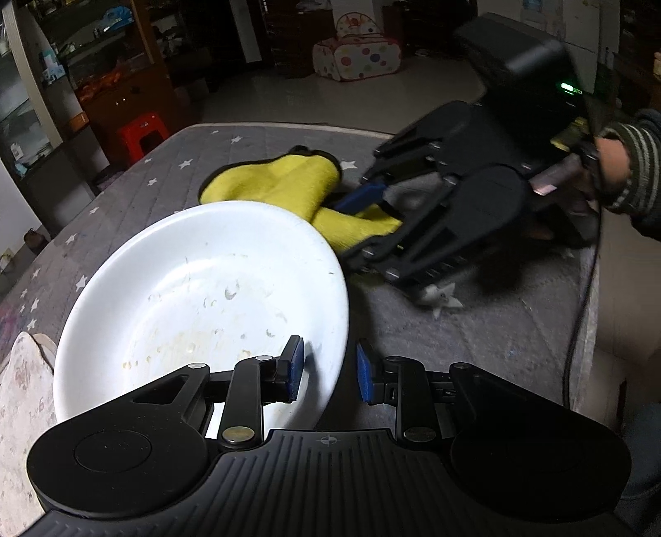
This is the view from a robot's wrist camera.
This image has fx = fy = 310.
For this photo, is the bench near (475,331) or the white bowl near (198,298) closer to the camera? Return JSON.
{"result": "bench"}
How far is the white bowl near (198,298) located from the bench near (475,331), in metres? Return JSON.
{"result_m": 0.195}
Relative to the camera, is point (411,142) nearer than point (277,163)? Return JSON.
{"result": true}
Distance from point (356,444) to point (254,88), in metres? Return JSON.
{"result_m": 4.048}
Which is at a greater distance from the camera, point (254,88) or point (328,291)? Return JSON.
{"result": "point (254,88)"}
